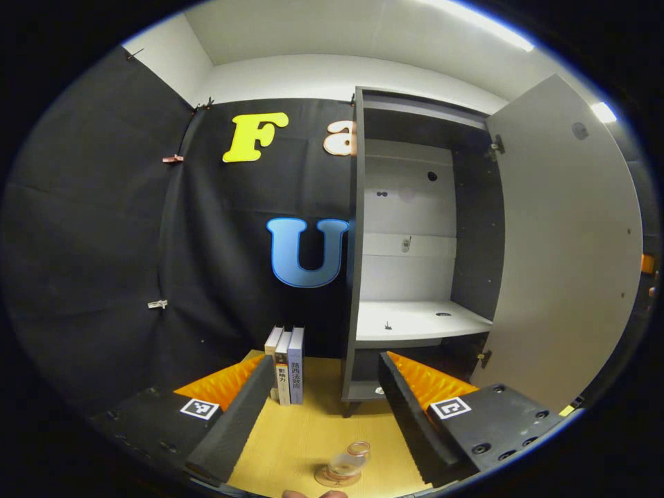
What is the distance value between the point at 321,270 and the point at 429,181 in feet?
1.791

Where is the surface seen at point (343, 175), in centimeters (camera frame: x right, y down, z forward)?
(5.0, -34.3, 87.0)

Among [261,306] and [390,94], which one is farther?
[261,306]

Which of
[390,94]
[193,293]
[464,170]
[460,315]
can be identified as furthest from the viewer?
[193,293]

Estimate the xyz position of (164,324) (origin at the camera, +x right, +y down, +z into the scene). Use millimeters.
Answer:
(-735, 378, 715)

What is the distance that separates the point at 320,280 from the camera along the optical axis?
84.6cm

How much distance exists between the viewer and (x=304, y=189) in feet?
2.809

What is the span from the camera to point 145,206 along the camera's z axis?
64.2cm

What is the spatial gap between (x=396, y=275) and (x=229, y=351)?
0.803m

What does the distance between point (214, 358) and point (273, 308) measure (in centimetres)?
44.5

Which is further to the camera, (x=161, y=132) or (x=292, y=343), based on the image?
(x=161, y=132)

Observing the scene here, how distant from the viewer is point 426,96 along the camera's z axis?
40.2 centimetres

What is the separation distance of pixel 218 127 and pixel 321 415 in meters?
1.367

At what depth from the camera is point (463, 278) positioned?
609 millimetres

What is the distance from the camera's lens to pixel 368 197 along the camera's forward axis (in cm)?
69.1

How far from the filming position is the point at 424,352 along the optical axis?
2.056 ft

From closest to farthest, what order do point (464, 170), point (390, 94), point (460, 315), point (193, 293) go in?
point (390, 94), point (460, 315), point (464, 170), point (193, 293)

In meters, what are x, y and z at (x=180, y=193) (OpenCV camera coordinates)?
(-0.666, -0.282, 0.782)

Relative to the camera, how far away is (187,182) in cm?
79.2

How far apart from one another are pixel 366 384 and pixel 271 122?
119.7cm

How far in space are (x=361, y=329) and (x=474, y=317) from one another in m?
0.322

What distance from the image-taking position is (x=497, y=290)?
431 mm
